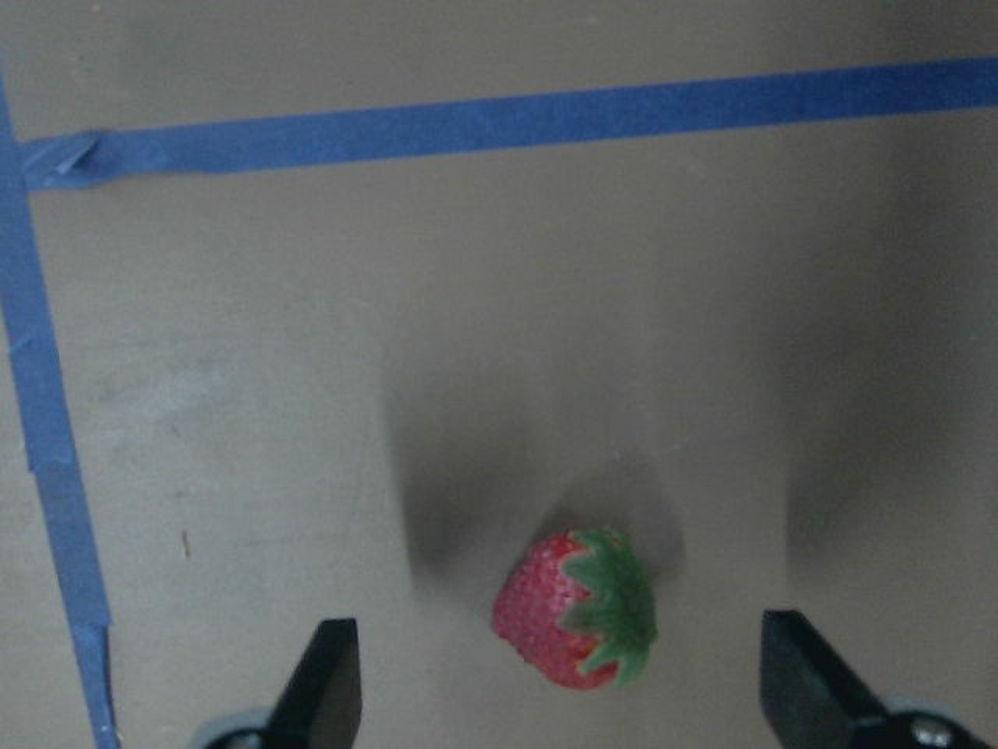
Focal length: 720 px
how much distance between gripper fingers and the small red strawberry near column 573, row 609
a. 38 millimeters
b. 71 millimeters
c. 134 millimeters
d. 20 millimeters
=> d
